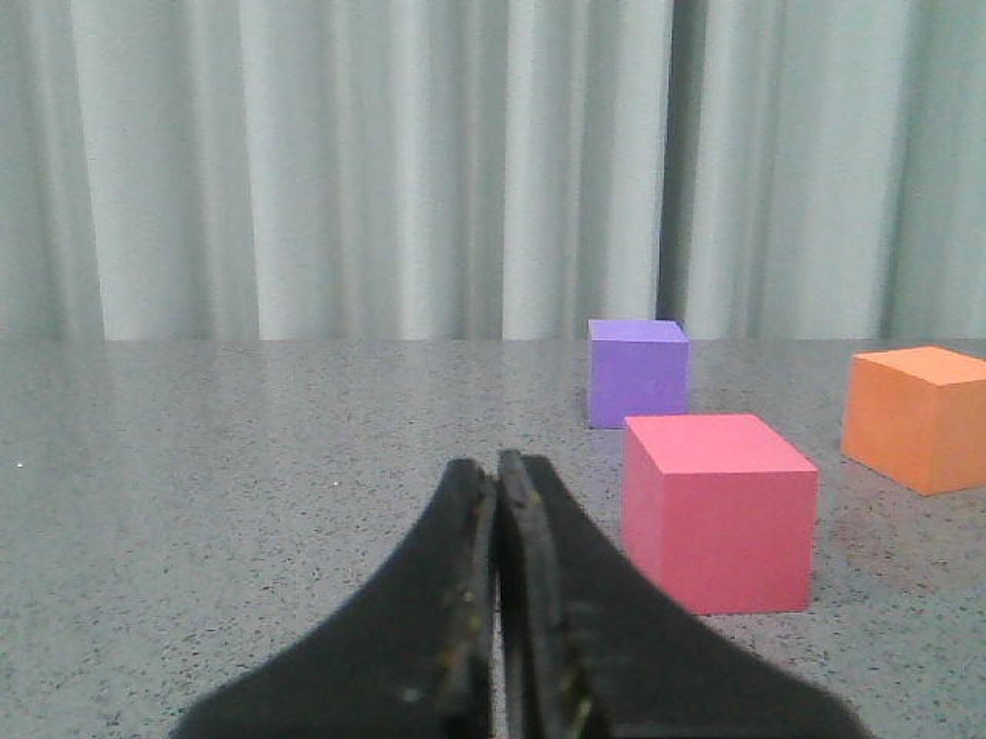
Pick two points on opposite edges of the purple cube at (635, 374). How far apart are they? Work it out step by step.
Real span ≈ 6.0 cm
Endpoints: (590, 374), (686, 374)
Apparent span = 686 − 590 = 96 px
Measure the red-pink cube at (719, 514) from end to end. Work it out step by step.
Real span ≈ 8.2 cm
Endpoints: (719, 414), (719, 611)
Apparent span = 611 − 414 = 197 px
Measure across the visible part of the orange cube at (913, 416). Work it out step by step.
Real span ≈ 8.2 cm
Endpoints: (913, 348), (913, 488)
Apparent span = 488 − 348 = 140 px
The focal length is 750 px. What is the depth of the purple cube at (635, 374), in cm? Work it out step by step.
Depth = focal length × real span ÷ apparent span = 750 × 6.0 ÷ 96 = 46.9 cm
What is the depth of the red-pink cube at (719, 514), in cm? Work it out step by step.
Depth = focal length × real span ÷ apparent span = 750 × 8.2 ÷ 197 = 31.2 cm
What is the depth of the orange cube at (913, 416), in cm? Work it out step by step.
Depth = focal length × real span ÷ apparent span = 750 × 8.2 ÷ 140 = 43.9 cm
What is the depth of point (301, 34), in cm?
67.0
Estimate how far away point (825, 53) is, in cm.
67.6
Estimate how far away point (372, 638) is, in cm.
6.5
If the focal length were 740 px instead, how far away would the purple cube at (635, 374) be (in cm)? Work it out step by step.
Depth = focal length × real span ÷ apparent span = 740 × 6.0 ÷ 96 = 46.2 cm
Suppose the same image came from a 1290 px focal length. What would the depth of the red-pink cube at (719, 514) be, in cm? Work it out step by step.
Depth = focal length × real span ÷ apparent span = 1290 × 8.2 ÷ 197 = 53.7 cm
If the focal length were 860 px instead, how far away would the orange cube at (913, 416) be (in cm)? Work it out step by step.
Depth = focal length × real span ÷ apparent span = 860 × 8.2 ÷ 140 = 50.4 cm
